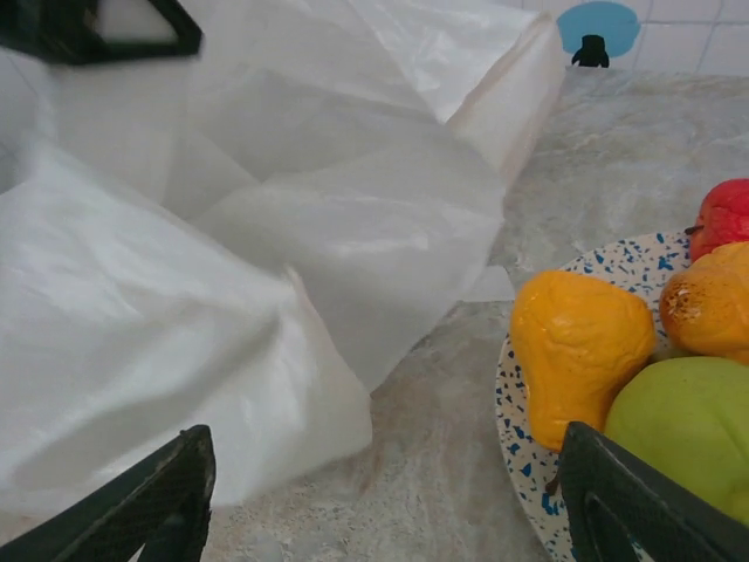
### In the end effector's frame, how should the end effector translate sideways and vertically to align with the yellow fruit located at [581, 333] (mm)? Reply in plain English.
To line the gripper up with the yellow fruit located at [581, 333] in its own frame, it should move 83 mm to the right and 33 mm down.

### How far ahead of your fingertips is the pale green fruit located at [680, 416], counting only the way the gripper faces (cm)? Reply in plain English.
Only counting the approach direction, the pale green fruit located at [680, 416] is forward of the fingertip plane by 5.7 cm.

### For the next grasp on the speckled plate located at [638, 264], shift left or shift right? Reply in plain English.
To bring the tool in line with the speckled plate located at [638, 264], nudge it right.

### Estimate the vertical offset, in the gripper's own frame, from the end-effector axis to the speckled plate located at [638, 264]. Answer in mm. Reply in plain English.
For the arm to point straight at the speckled plate located at [638, 264], its up/down shift in the gripper's own frame is 44 mm down.

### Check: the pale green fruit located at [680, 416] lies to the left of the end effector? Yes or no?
No.

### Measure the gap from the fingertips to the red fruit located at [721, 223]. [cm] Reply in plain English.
The gap between the jaw tips and the red fruit located at [721, 223] is about 24.4 cm.

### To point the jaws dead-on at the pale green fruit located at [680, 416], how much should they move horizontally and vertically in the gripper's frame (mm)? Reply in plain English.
In the end effector's frame, pointing the fingers straight at the pale green fruit located at [680, 416] calls for a shift of 106 mm to the right and 42 mm down.

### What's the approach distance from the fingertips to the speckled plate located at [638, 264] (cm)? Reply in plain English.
The forward distance from the fingertips along the tool axis to the speckled plate located at [638, 264] is 19.7 cm.

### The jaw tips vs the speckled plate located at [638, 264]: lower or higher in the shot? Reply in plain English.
In the shot, the jaw tips appear lower than the speckled plate located at [638, 264].

